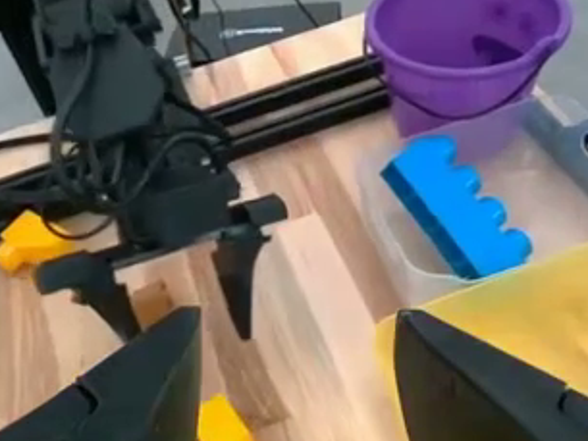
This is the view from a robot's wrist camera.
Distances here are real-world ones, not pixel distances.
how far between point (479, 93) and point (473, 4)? 14.7 centimetres
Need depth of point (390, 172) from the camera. 55.2 centimetres
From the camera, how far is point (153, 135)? 37.7 centimetres
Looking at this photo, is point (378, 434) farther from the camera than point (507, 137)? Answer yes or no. no
